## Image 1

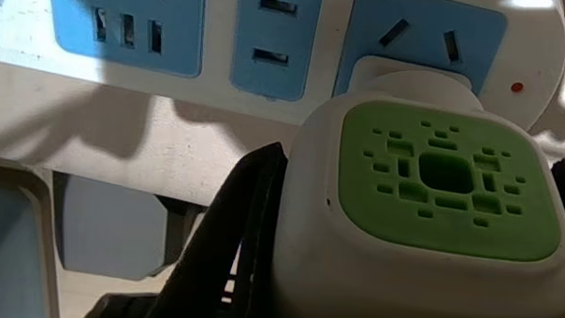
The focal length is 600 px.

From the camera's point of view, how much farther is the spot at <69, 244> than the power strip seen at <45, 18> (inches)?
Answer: By about 32.1 in.
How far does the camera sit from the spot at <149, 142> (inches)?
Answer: About 8.2 in from the camera.
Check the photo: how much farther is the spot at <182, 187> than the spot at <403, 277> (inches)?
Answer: I'd say 5.7 in.
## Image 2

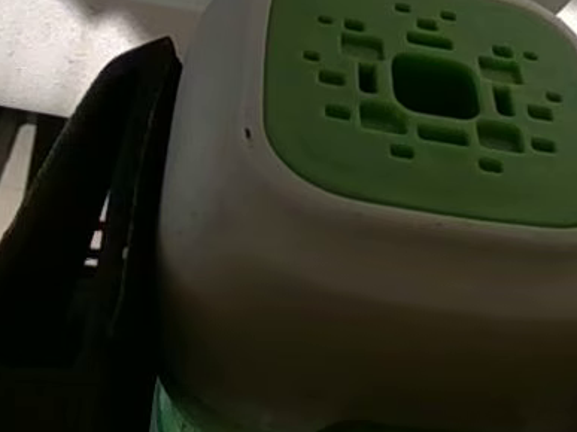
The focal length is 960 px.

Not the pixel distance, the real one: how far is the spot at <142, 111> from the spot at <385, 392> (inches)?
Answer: Roughly 1.6 in.
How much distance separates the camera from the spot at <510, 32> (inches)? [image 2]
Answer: Its depth is about 3.9 in.
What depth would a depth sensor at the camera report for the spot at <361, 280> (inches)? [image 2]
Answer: It's roughly 3.1 in from the lens.
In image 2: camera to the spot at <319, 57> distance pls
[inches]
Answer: Roughly 3.5 in from the viewpoint.
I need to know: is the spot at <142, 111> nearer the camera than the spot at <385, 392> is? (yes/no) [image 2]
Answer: No
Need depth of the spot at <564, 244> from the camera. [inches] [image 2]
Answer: About 3.2 in.
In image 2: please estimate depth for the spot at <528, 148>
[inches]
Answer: 3.5 in or so.
